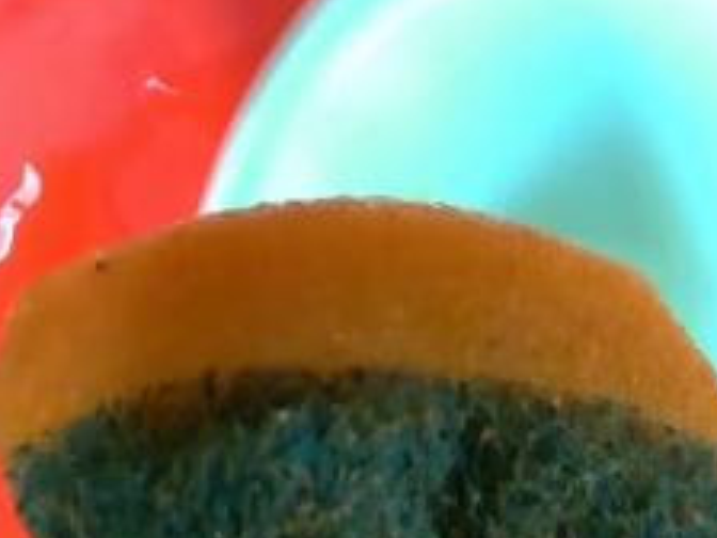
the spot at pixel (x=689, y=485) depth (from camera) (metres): 0.069
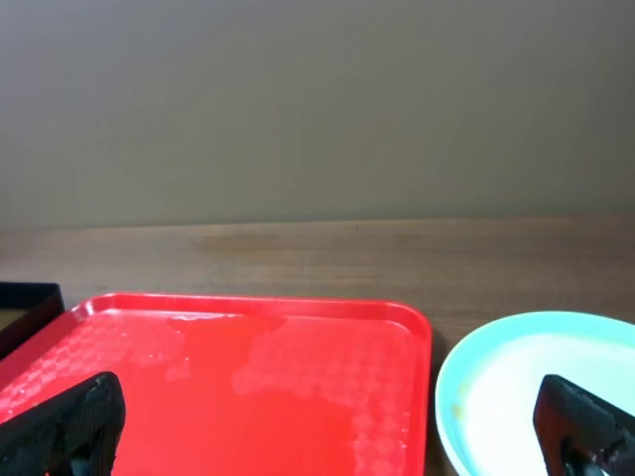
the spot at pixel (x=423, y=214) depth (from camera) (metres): 0.620
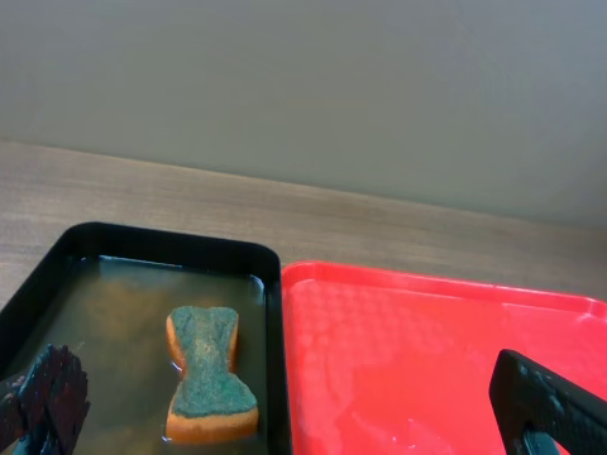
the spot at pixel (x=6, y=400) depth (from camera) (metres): 0.069
